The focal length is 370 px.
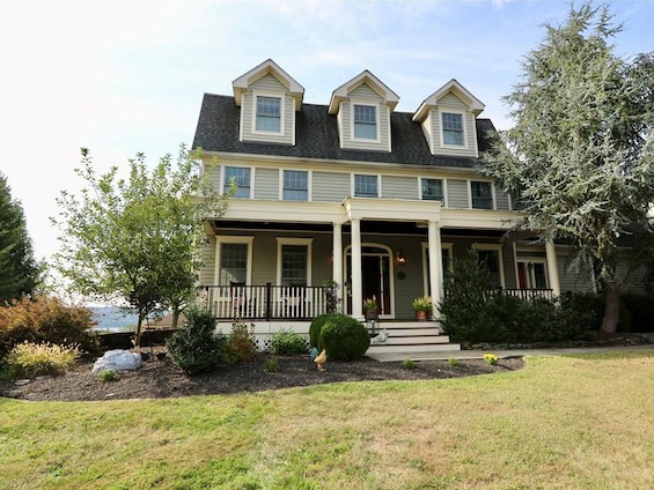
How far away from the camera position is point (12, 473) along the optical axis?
346cm

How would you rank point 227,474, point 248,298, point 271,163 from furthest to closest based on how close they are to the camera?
point 271,163 → point 248,298 → point 227,474

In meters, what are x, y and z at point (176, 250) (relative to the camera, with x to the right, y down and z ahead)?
(-3.31, 0.11, 8.09)

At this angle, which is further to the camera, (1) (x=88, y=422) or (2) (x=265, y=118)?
(2) (x=265, y=118)

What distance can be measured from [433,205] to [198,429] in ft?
28.8

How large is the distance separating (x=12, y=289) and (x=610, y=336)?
22087 millimetres

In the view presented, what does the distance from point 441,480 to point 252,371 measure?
14.5 ft

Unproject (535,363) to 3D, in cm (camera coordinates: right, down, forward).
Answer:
(430, 245, 747)

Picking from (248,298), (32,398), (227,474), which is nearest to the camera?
(227,474)

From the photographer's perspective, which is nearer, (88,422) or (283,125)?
(88,422)

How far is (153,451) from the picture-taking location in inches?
147

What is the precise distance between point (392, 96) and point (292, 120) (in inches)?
156

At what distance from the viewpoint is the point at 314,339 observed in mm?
8698

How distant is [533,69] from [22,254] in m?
23.5

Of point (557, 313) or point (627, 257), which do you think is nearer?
point (557, 313)

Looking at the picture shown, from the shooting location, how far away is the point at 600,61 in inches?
405

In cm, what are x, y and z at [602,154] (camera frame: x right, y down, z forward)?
(760, -251, 997)

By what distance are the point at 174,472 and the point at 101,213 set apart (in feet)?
21.3

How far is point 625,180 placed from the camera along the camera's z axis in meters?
9.34

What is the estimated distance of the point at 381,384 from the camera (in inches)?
232

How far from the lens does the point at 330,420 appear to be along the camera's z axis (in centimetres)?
442

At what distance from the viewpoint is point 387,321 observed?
11.0 m

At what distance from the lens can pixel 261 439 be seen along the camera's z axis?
3.90 meters
